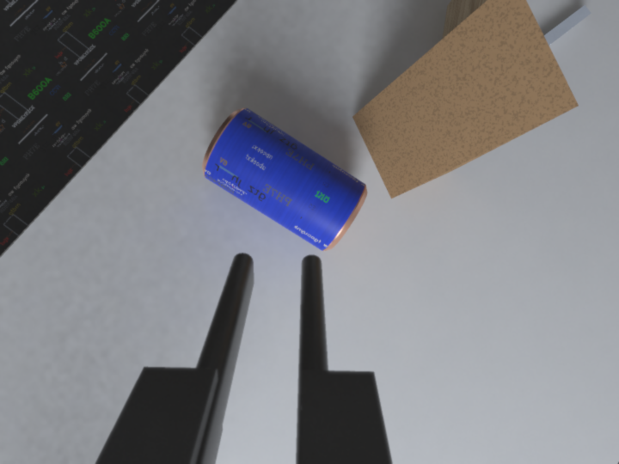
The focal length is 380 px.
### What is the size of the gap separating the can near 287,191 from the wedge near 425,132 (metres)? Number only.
0.039

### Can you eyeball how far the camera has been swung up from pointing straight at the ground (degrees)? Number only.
10

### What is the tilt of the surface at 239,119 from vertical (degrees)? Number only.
66

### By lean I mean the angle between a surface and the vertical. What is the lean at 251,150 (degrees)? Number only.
85

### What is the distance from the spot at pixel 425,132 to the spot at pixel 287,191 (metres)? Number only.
0.125

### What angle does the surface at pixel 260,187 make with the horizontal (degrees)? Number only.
40

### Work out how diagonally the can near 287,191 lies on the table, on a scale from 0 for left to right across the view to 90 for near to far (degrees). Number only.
31

